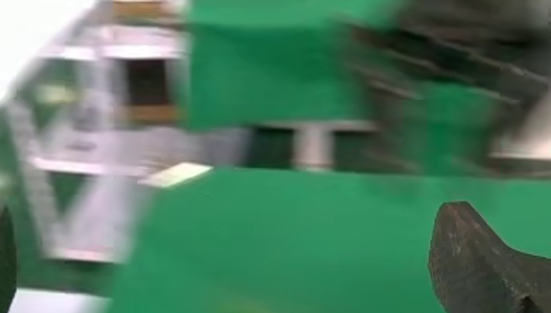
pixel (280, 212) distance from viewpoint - 30.8 in
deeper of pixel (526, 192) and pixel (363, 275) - Pixel (526, 192)
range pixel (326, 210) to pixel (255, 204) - 3.3 in
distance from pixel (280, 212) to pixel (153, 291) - 7.4 in
